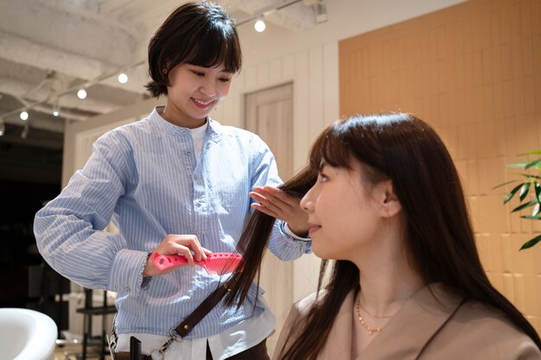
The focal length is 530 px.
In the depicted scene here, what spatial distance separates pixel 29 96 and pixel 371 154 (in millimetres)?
3704

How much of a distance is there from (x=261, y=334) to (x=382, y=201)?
536 millimetres

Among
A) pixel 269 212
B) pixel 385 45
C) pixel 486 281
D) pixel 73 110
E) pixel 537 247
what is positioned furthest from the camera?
pixel 73 110

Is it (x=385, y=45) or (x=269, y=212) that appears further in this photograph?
(x=385, y=45)

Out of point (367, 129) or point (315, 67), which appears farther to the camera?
point (315, 67)

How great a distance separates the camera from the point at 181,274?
1253mm

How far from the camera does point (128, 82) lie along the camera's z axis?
544 cm

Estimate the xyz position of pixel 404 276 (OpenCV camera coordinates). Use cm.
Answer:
(27, 20, 110)

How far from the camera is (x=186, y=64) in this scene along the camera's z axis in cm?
130

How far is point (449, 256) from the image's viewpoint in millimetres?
1014

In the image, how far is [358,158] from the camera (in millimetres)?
1054

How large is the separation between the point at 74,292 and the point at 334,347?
5400 millimetres

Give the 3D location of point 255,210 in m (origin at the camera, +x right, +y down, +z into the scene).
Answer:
(-0.04, 0.08, 1.42)

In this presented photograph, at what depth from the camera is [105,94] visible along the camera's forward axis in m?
5.74

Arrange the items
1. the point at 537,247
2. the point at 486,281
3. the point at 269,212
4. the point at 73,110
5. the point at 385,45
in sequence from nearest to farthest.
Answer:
the point at 486,281 < the point at 269,212 < the point at 537,247 < the point at 385,45 < the point at 73,110

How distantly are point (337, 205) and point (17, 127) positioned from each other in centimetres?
347

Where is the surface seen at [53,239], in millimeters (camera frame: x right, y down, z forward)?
(-472, 130, 1158)

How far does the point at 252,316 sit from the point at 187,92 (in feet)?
1.92

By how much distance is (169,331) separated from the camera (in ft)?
4.02

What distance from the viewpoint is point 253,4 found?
13.6ft

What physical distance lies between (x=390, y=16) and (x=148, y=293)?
3.41 metres

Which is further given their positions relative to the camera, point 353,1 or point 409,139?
point 353,1

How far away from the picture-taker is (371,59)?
4133 mm
